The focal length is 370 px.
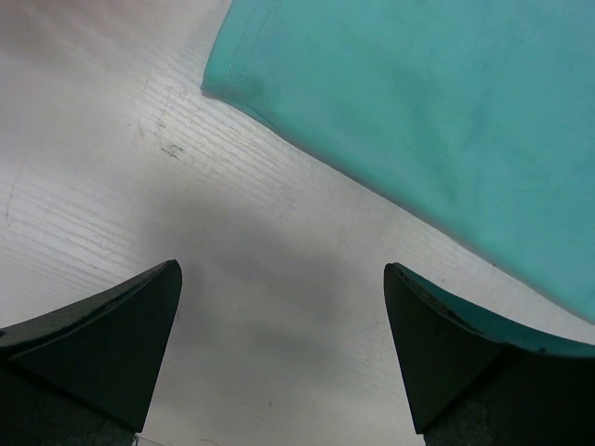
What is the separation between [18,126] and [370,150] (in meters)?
0.162

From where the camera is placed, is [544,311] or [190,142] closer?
[190,142]

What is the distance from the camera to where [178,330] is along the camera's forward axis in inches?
7.22

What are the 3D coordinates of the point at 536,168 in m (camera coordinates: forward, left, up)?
(0.220, -0.146, 0.036)

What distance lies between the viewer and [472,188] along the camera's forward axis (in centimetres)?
20.8

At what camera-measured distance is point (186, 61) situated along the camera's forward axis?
0.553ft

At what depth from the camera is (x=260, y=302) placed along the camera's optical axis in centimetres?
19.1

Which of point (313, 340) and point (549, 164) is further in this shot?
point (549, 164)

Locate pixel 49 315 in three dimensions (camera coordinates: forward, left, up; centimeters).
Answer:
(8.9, 6.1, -2.2)

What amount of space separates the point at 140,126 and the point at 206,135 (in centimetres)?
3.0

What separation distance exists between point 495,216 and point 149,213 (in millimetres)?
193

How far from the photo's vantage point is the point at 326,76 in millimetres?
177

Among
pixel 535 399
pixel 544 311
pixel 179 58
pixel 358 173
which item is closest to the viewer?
pixel 535 399

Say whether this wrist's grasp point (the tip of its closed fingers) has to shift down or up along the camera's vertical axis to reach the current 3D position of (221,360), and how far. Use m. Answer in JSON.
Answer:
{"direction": "down", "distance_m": 0.052}

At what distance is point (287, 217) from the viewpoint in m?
0.189

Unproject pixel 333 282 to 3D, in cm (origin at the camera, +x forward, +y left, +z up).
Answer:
(19.9, -2.1, -3.0)

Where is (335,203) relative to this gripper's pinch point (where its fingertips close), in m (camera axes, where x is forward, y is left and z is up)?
(0.044, -0.026, 0.030)

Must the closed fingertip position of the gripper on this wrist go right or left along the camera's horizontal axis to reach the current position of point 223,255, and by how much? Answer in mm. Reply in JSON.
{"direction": "left", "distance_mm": 31}

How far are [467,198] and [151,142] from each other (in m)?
0.171

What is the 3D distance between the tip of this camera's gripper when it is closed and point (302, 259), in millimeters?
45

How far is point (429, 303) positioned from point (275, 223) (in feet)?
0.335

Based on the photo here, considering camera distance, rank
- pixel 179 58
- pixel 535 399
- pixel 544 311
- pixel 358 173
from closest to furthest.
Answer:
pixel 535 399
pixel 179 58
pixel 358 173
pixel 544 311

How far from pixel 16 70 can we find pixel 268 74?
0.107 m

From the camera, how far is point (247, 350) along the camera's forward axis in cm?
19.3

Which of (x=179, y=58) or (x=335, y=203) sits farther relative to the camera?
(x=335, y=203)

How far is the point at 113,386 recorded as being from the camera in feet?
0.314

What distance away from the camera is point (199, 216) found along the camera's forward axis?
0.179 meters
